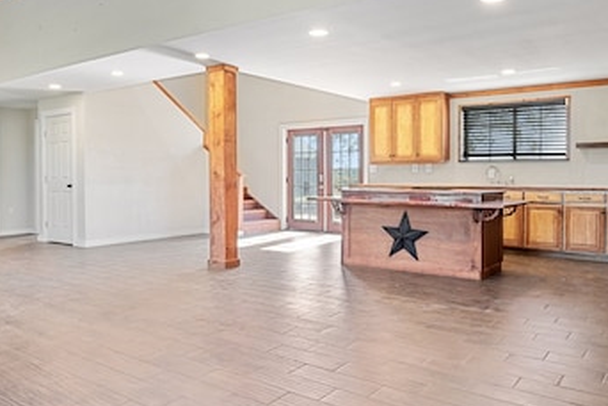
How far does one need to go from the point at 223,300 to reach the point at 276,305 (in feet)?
1.65

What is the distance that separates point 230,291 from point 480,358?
244 cm

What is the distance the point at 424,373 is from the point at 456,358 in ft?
1.08

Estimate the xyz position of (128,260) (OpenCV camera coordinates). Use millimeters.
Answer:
(-2224, 721, 6622)

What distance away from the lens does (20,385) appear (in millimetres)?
2748

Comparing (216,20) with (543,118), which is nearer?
(216,20)

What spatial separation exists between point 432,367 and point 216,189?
3514mm

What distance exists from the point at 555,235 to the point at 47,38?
6703mm

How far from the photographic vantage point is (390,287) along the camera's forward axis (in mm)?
5063

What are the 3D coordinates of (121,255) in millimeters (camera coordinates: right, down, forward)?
(-2470, 698, 7060)

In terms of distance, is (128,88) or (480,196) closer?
(480,196)

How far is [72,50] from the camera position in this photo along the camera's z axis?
5716 millimetres

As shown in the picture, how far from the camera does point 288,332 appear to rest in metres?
3.69

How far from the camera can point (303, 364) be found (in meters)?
3.07

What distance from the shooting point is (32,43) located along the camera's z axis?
6.22 metres

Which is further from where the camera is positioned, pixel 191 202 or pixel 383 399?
pixel 191 202

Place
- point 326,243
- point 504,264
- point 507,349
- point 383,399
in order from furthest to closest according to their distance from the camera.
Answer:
point 326,243
point 504,264
point 507,349
point 383,399

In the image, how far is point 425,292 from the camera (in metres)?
4.84

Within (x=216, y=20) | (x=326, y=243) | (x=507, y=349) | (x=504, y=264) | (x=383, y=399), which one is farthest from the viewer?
(x=326, y=243)

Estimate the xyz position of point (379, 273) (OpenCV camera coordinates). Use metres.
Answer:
(0.80, 0.74, 5.76)

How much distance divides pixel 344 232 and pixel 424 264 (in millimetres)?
1053

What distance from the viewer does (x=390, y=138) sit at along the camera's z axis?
834 cm

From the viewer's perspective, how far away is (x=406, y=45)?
495 cm
